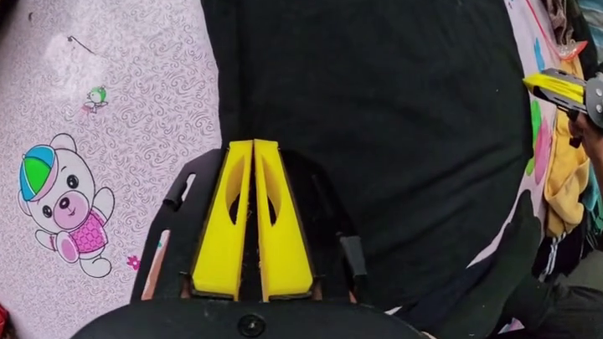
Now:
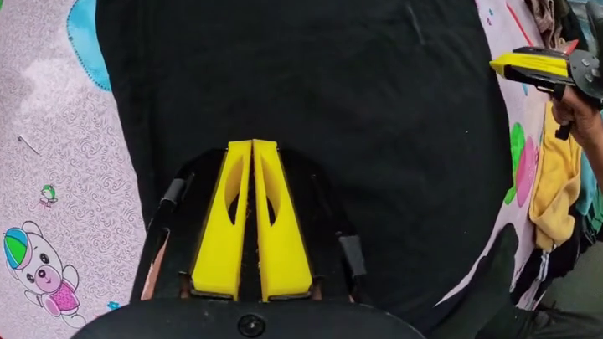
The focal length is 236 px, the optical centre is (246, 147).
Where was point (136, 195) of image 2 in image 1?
[209, 95]
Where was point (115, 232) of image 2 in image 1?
[177, 140]
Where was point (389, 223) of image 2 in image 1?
[443, 157]
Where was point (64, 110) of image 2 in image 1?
[133, 8]
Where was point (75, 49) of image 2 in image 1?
out of view
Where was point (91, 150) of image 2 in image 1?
[162, 47]
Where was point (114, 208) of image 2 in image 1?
[180, 110]
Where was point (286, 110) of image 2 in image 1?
[362, 30]
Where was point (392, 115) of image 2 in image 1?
[443, 55]
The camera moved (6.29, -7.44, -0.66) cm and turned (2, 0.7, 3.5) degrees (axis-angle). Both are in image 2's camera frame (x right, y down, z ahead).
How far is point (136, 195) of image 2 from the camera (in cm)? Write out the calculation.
Same point in image 1: (209, 95)
Lens distortion: too large to triangulate
Depth by eye ≈ 19.1 cm
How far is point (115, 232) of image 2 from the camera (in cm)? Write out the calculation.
Same point in image 1: (177, 140)
Lens distortion: too large to triangulate
Depth by eye ≈ 19.1 cm
